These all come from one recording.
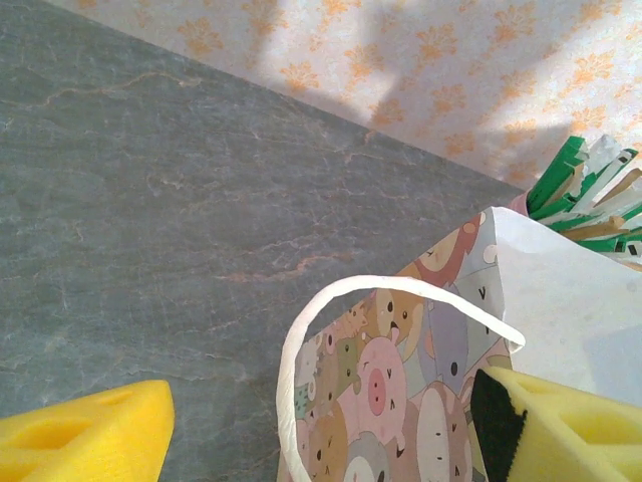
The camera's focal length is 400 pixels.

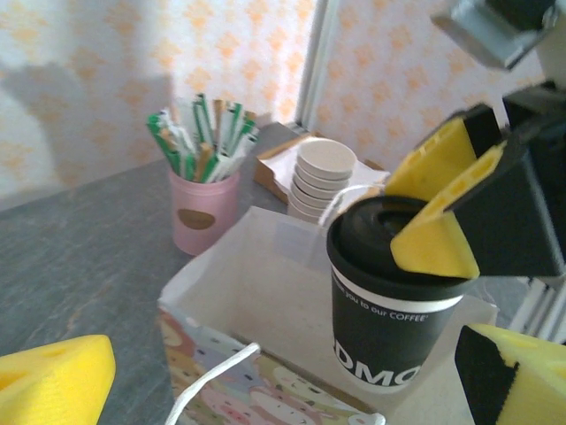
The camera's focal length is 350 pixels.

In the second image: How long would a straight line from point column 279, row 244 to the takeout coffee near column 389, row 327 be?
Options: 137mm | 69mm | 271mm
137mm
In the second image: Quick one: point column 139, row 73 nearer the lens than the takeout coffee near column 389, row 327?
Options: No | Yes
No
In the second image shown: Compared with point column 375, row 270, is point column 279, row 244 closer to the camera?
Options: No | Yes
No
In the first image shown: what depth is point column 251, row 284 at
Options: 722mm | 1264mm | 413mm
413mm
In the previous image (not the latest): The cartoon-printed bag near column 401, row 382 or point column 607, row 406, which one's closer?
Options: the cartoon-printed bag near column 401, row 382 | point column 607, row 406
point column 607, row 406
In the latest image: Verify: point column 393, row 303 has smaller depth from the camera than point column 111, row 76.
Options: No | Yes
Yes
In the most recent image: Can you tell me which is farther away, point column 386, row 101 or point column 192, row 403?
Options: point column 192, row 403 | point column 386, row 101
point column 386, row 101
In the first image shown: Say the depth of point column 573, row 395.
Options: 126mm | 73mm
73mm
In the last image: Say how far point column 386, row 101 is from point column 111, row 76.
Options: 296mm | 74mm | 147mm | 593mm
593mm
